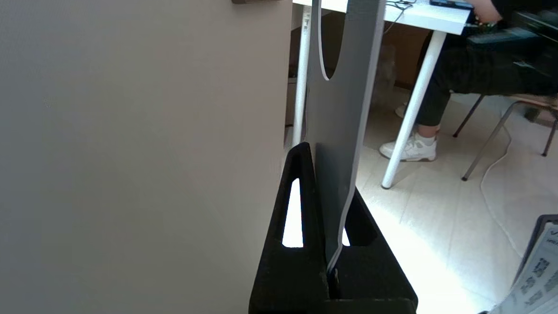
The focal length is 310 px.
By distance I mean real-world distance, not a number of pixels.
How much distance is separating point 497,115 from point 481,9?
3.753 ft

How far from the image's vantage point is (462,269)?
3.605 ft

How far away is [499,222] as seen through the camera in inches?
50.63

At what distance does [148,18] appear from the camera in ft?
0.941

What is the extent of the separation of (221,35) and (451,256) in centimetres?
118.7

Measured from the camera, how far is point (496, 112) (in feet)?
6.605

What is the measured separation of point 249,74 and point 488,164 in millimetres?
1650

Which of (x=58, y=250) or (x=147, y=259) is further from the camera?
(x=147, y=259)

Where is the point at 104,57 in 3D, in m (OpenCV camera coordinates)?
(-0.153, -0.087, 0.274)

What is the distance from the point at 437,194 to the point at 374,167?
1.011ft

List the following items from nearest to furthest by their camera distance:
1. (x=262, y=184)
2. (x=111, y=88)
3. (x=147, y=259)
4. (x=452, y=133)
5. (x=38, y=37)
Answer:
(x=38, y=37)
(x=111, y=88)
(x=147, y=259)
(x=262, y=184)
(x=452, y=133)

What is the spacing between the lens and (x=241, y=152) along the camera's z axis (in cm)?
47.0

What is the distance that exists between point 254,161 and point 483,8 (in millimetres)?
1122

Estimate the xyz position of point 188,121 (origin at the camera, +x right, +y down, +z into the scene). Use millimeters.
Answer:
(-108, -42, 372)

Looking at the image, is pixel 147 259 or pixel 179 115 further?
pixel 147 259

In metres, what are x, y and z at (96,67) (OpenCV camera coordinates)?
(-0.159, -0.078, 0.274)

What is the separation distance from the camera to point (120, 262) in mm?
395

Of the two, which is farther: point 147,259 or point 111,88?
point 147,259

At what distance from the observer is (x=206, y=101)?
379 mm

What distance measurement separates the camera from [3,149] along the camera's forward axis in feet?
0.827

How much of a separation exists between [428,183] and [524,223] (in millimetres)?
417

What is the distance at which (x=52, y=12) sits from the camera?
9.25 inches

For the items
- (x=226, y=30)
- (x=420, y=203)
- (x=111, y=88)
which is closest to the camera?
(x=111, y=88)
